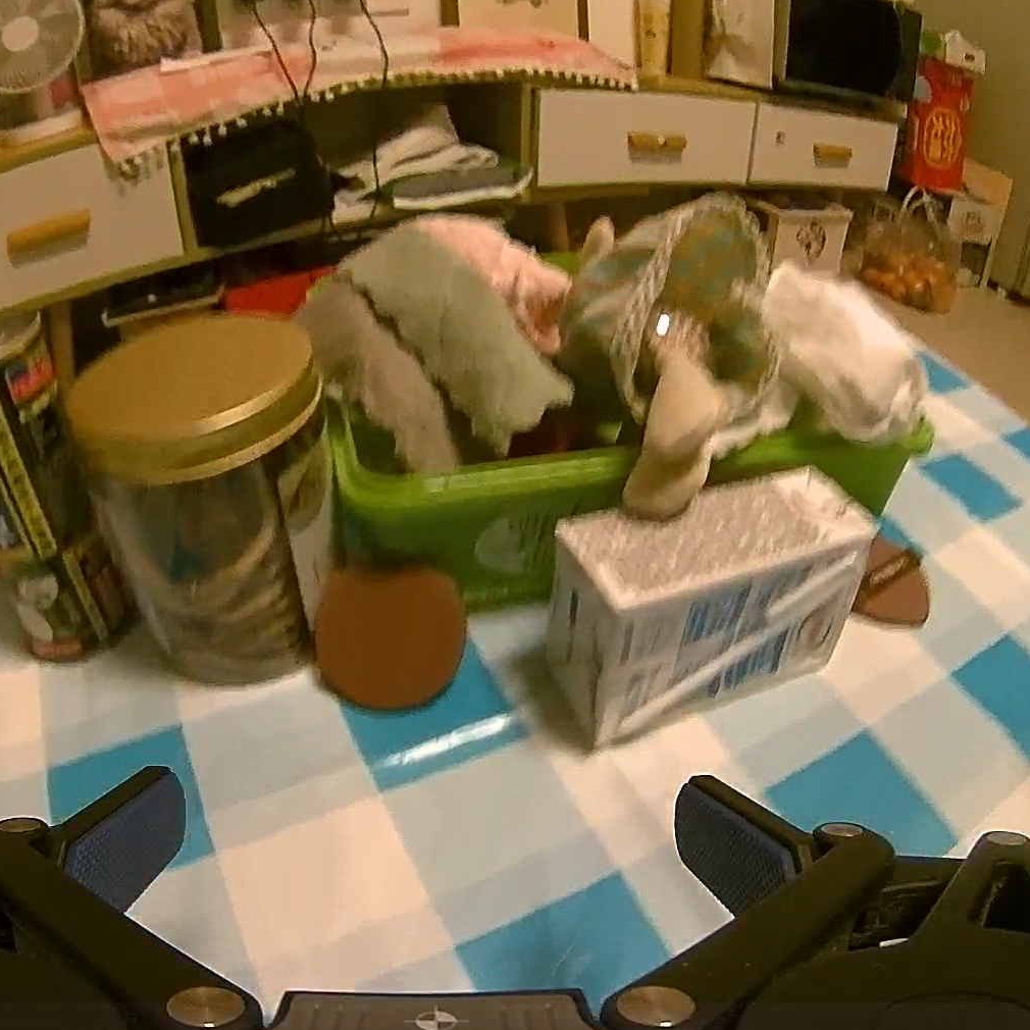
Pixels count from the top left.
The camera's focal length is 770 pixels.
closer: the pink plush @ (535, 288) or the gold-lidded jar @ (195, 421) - the gold-lidded jar
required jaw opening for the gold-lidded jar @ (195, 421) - 2.9 inches
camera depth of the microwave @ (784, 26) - 37.2 inches
